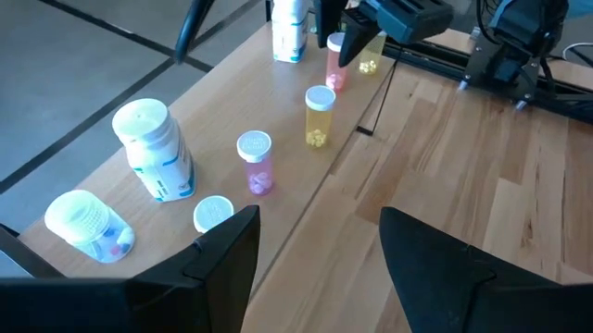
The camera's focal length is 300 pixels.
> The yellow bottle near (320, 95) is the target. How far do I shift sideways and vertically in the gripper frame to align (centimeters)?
right: 0.8 cm, up: 2.6 cm
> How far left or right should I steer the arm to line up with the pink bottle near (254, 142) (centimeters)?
left: 4.5 cm
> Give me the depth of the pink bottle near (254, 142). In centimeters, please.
23.4 cm
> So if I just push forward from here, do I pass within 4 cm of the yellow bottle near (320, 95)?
yep
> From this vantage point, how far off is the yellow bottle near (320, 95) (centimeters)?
26.6 cm
